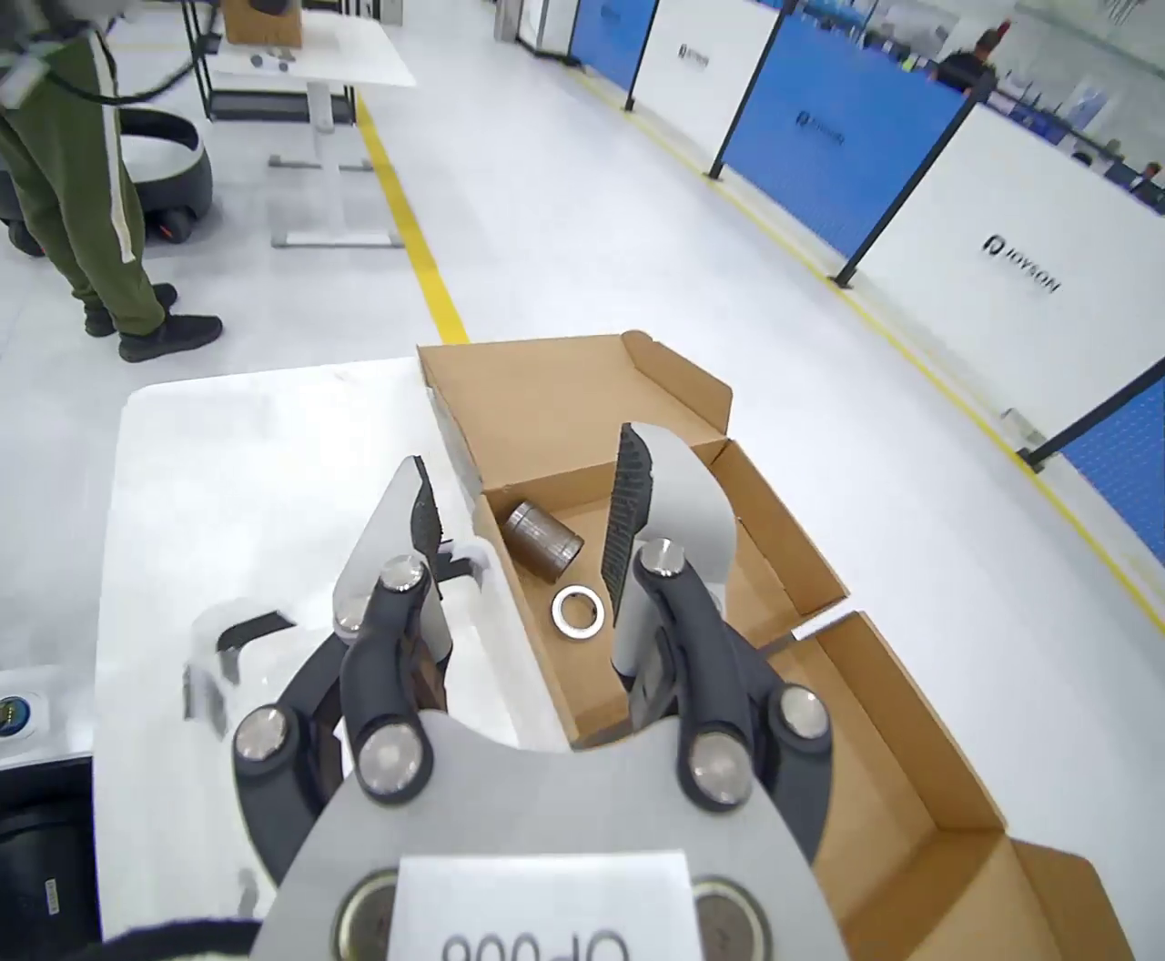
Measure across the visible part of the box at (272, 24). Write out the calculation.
True span ≈ 22.9 cm
Endpoints: (225, 24), (301, 24)
Apparent span = 301 − 225 = 76 px
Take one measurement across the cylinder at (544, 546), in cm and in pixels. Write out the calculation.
True span ≈ 7.1 cm
Endpoints: (507, 518), (569, 564)
Apparent span = √((569 − 507)² + (564 − 518)²) = 77 px
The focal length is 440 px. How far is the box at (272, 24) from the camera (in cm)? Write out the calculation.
Depth = focal length × true span / apparent span = 440 × 22.9 / 76 = 132.6 cm
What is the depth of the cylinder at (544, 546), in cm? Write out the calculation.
Depth = focal length × true span / apparent span = 440 × 7.1 / 77 = 40.6 cm
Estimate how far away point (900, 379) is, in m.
2.12
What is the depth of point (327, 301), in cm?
154.2
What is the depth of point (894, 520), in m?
1.52
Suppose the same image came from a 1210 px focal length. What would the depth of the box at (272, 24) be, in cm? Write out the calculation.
Depth = focal length × true span / apparent span = 1210 × 22.9 / 76 = 364.6 cm
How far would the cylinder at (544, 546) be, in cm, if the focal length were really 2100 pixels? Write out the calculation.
Depth = focal length × true span / apparent span = 2100 × 7.1 / 77 = 193.6 cm
